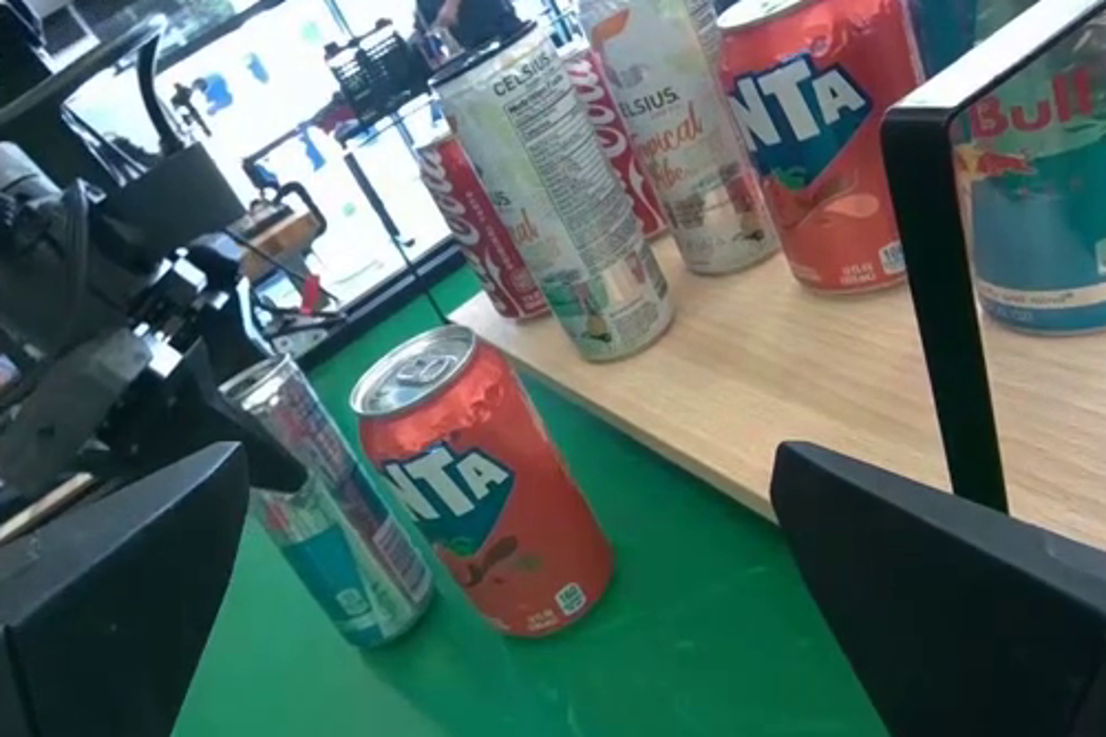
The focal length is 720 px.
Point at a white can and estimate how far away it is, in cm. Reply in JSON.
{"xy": [515, 109], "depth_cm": 29.6}
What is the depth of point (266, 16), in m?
3.033
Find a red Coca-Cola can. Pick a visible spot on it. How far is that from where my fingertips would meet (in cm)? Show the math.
Where the fingertips would meet: at (526, 484), depth ~ 10.9 cm
Red Coca-Cola can: at (455, 182), depth ~ 40.0 cm
Forward = object depth - fingertip depth = 40.0 - 10.9 = 29.1 cm
Right of the fingertips ~ -1.1 cm
Down from the fingertips ~ -11.9 cm
Total distance = sqrt(forward**2 + right**2 + down**2) = sqrt(29.1**2 + (-1.1)**2 + (-11.9)**2) = 31.5 cm
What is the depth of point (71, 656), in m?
0.064
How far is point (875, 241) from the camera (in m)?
0.277
